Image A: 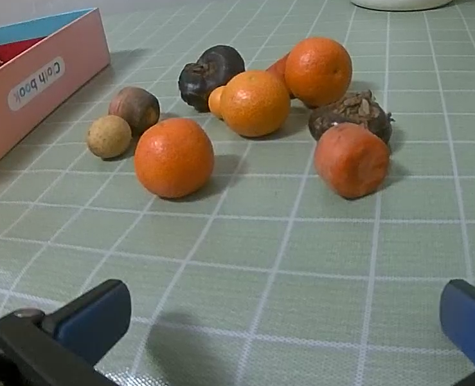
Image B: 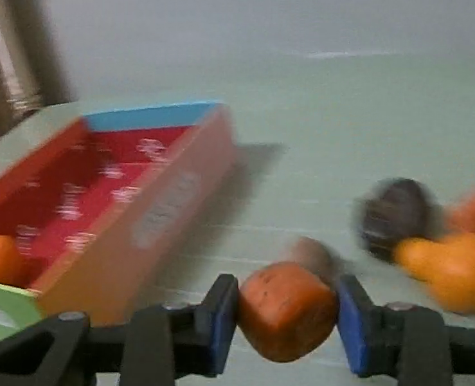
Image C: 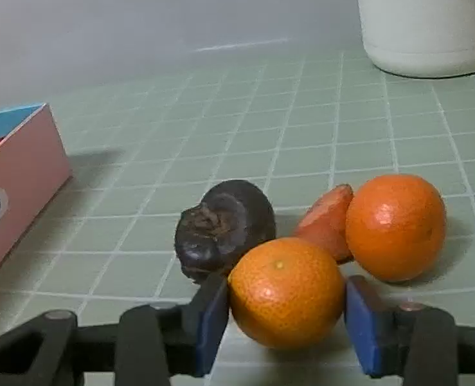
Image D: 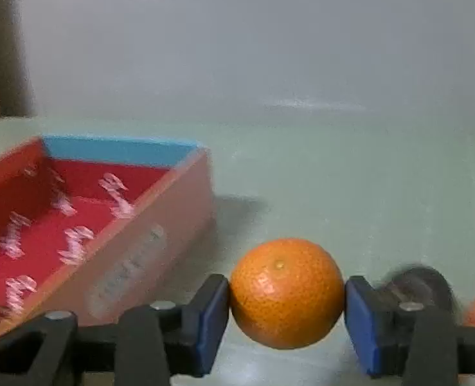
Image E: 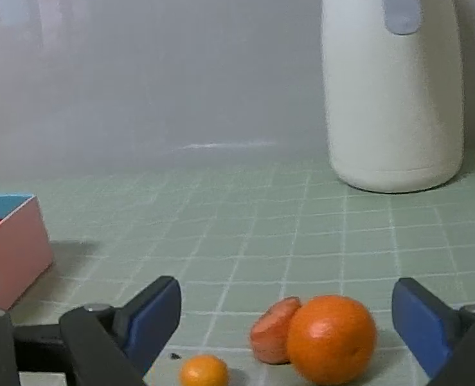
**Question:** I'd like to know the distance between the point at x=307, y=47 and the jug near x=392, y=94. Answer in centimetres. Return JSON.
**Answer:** {"value_cm": 16.8}

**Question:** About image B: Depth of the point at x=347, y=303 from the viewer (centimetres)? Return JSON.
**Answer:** {"value_cm": 11.5}

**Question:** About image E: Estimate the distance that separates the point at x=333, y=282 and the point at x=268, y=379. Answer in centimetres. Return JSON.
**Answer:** {"value_cm": 9.3}

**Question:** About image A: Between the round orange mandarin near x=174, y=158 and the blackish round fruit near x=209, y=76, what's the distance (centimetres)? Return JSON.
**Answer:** {"value_cm": 10.9}

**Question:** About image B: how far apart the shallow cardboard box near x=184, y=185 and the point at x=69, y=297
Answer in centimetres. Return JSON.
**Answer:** {"value_cm": 12.9}

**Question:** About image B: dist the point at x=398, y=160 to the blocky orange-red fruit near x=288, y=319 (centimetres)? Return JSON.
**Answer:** {"value_cm": 26.5}

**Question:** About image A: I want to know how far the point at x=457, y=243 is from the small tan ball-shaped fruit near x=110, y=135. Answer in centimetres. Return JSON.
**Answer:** {"value_cm": 20.0}

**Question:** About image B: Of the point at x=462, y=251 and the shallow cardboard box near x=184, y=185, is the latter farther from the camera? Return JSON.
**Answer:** {"value": true}

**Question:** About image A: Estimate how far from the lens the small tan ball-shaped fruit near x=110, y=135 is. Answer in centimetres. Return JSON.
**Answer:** {"value_cm": 27.8}

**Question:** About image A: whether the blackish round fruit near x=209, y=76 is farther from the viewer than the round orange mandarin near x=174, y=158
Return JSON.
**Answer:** {"value": true}

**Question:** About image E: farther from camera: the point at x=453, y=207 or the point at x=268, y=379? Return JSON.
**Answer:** {"value": "point at x=453, y=207"}

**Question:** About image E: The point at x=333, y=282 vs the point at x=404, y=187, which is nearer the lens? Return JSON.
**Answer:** {"value": "point at x=333, y=282"}

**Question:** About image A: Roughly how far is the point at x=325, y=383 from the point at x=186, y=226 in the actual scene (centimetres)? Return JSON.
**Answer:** {"value_cm": 10.5}

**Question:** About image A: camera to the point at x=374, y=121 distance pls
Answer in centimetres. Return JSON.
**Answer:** {"value_cm": 23.1}

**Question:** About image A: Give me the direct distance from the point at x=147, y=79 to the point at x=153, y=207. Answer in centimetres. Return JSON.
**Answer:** {"value_cm": 19.5}

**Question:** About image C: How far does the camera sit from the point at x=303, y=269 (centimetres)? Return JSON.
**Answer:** {"value_cm": 13.1}

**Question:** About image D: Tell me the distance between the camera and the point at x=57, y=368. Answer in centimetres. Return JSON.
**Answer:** {"value_cm": 7.4}

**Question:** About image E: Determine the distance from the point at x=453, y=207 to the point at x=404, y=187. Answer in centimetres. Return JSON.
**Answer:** {"value_cm": 5.1}

